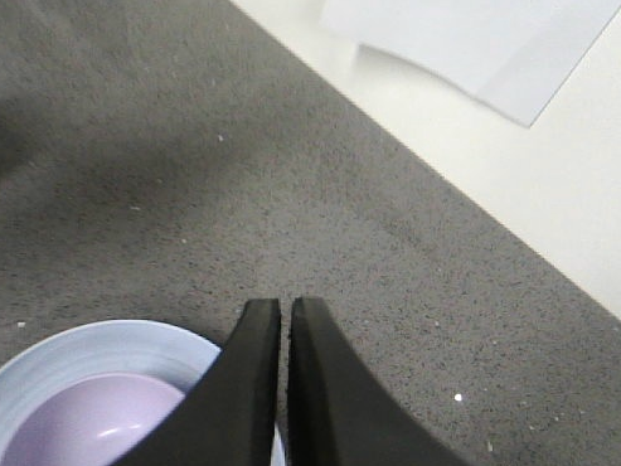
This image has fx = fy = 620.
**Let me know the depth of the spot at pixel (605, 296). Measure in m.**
0.58

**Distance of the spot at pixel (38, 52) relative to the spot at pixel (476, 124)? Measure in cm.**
45

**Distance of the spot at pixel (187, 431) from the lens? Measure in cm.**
7

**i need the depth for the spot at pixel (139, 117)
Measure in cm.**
62

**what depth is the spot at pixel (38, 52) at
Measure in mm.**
641

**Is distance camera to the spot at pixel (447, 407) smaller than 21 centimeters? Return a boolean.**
False

